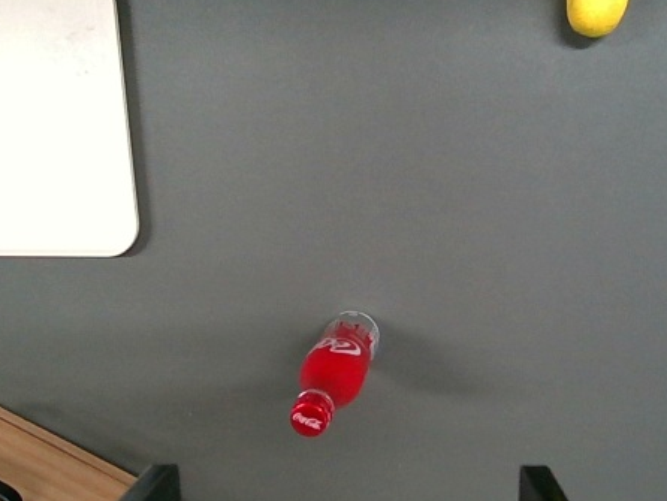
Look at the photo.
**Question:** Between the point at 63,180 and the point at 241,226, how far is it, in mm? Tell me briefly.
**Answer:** The Euclidean distance from the point at 241,226 to the point at 63,180 measures 187 millimetres.

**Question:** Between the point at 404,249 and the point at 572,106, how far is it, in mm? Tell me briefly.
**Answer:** The Euclidean distance from the point at 572,106 to the point at 404,249 measures 201 millimetres.

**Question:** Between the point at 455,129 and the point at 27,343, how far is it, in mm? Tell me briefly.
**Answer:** The Euclidean distance from the point at 27,343 to the point at 455,129 measures 508 millimetres.

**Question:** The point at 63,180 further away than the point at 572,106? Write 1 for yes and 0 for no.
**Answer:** 1

